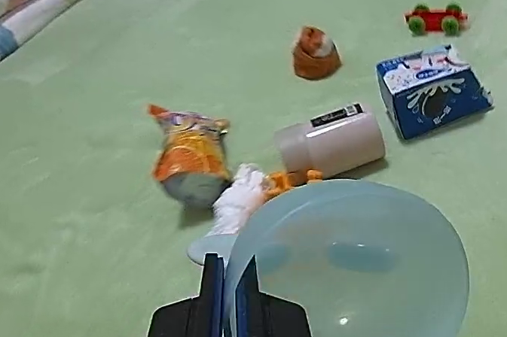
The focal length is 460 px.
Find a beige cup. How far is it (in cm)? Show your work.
Position in the image: (331, 140)
Edges: (282, 162), (379, 127)
Size in pixels = sqrt((379 - 282)**2 + (162 - 127)**2) = 103 px
True size ~ 7.6 cm
Distance = focal length * true size / size in pixels = 460 * 7.6 / 103 = 33.9 cm
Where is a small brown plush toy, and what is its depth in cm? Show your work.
Position in the image: (316, 53)
Edges: (317, 27), (317, 80)
Size in pixels = 80 - 27 = 53 px
True size ~ 5.7 cm
Distance = focal length * true size / size in pixels = 460 * 5.7 / 53 = 49.5 cm
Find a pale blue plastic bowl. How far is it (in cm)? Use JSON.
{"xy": [346, 279], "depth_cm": 13.6}
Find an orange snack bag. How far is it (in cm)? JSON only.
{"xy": [188, 156], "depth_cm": 36.2}
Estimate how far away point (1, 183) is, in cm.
55.7
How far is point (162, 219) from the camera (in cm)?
38.7
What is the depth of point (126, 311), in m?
0.32
